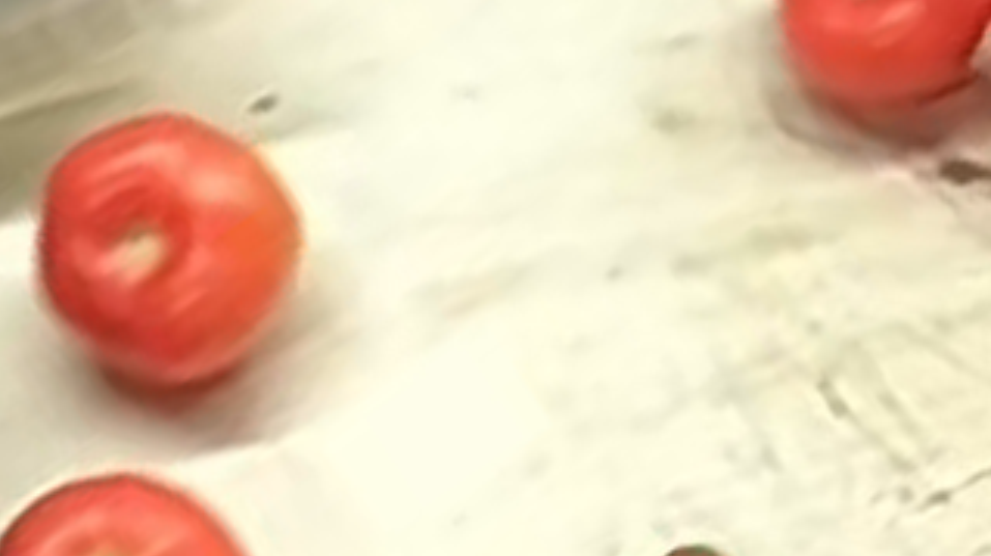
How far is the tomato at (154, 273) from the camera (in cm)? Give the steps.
Edges: (166, 112), (166, 401)
True span ~ 8.4 cm
Span in pixels = 401 - 112 = 289 px
Focal length ~ 2370 px
Depth = focal length * true span / span in pixels = 2370 * 8.4 / 289 = 68.9 cm
